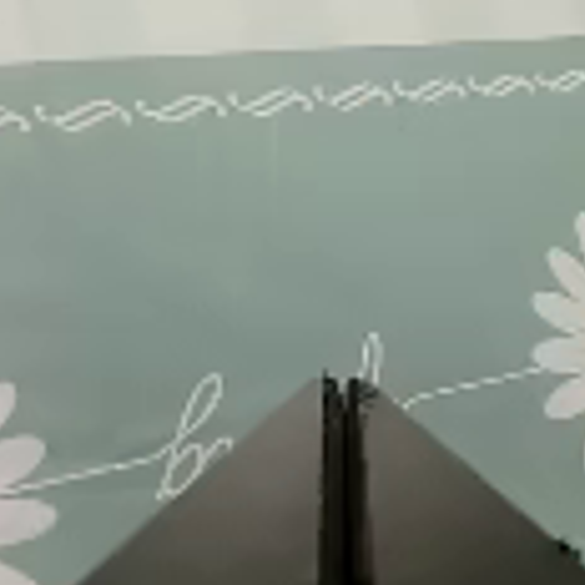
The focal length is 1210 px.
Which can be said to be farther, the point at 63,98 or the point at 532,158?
the point at 532,158

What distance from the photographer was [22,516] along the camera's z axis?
14.91 inches

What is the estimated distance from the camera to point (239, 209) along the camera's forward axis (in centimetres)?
42.5

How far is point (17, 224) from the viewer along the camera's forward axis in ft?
1.28

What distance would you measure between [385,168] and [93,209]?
115 millimetres

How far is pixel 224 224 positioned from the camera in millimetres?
421

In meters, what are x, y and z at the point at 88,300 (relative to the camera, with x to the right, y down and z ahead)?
(-0.066, 0.002, 0.396)

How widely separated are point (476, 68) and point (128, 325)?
0.592 feet

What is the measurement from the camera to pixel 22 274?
0.39 m

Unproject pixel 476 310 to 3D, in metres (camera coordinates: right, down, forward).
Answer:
(0.071, 0.007, 0.465)

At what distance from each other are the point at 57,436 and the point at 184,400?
0.04 m

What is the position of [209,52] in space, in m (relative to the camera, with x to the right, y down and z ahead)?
(-0.029, -0.085, 0.427)

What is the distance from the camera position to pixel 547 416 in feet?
1.55

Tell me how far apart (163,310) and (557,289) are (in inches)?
6.61

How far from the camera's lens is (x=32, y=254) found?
390mm

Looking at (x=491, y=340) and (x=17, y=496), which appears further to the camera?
(x=491, y=340)

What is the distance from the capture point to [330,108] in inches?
17.60

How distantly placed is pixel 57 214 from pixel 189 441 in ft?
0.28

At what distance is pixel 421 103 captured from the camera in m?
0.47

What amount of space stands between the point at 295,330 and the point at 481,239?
0.09 metres

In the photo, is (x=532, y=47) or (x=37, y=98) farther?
(x=532, y=47)
